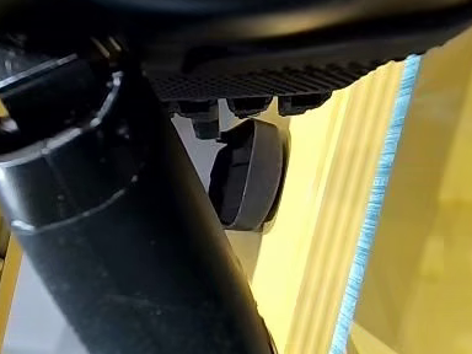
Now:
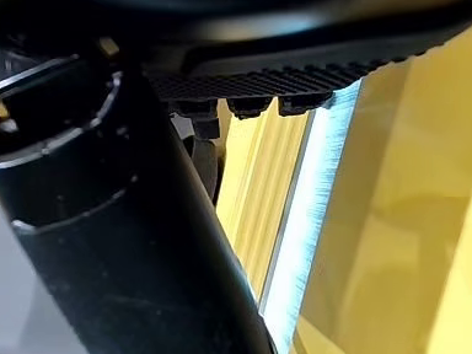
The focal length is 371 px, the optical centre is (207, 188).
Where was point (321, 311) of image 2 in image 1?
[381, 320]
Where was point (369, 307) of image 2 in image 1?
[440, 313]
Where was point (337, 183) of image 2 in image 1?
[393, 179]
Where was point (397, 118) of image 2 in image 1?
[465, 101]
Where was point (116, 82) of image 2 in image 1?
on the gripper
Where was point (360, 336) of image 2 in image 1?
[430, 344]
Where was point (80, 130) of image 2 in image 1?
on the gripper
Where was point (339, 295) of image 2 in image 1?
[401, 299]
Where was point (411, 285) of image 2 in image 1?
out of view
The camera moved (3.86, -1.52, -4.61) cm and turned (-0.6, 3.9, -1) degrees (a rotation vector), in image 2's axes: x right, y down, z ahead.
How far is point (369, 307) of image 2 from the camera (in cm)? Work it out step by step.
In image 1: (440, 313)
Lens distortion: small
With the camera's turn undone = (440, 313) rotated by (0.6, -3.9, 1) degrees = (403, 308)
Disparity in x = 403 - 369 = 34 px
Pixels from centre = 403 - 207 = 196 px
Depth = (focal length · move right - pixels from centre · move ahead) / disparity = (371 · 3.86 - 196 · (-4.61)) / 34 = (1432.06 - (-903.56)) / 34 = 2335.62 / 34 = 68.7 cm
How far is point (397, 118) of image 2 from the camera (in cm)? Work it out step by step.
In image 1: (465, 101)
Lens distortion: small
With the camera's turn undone = (465, 101) rotated by (0.6, -3.9, 1) degrees = (431, 105)
Disparity in x = 431 - 397 = 34 px
Pixels from centre = 431 - 207 = 224 px
Depth = (focal length · move right - pixels from centre · move ahead) / disparity = (371 · 3.86 - 224 · (-4.61)) / 34 = (1432.06 - (-1032.64)) / 34 = 2464.7 / 34 = 72.5 cm
